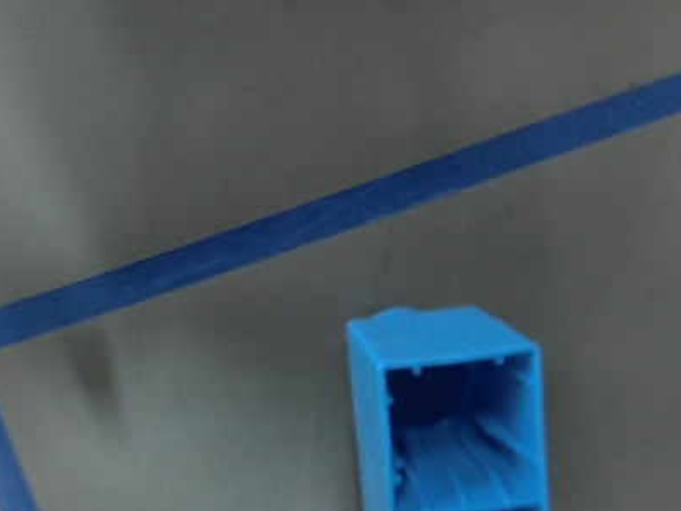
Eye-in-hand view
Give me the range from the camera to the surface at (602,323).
0.214 m
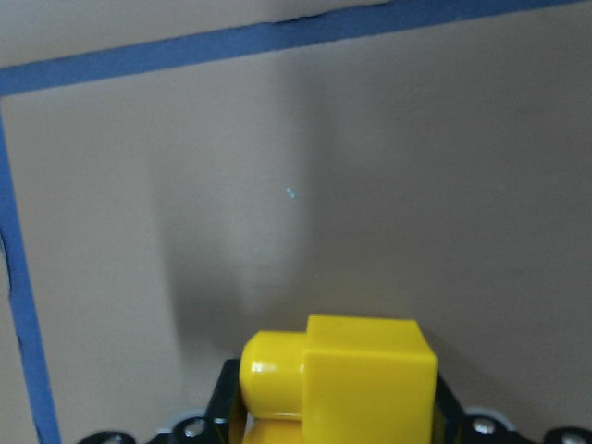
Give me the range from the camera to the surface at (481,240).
0.148 m
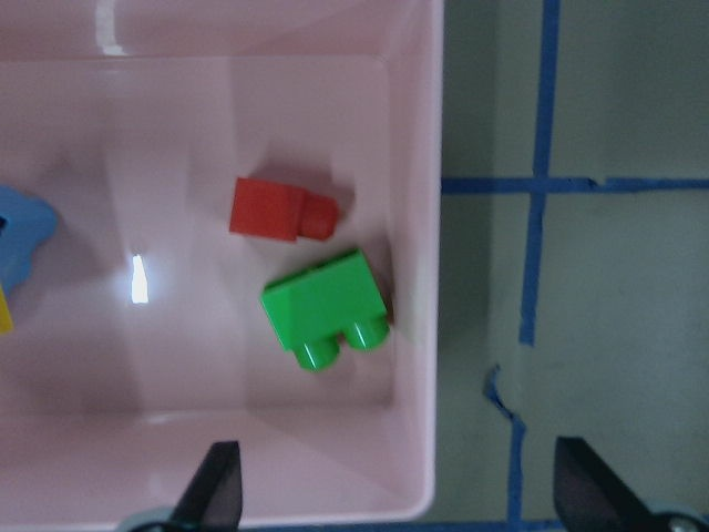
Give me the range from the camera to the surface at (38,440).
0.308 m
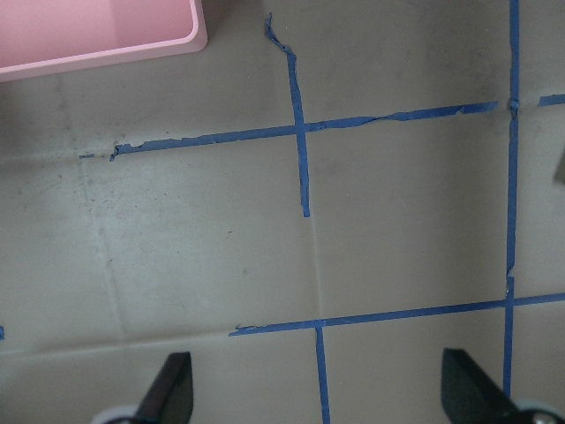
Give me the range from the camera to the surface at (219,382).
0.530 m
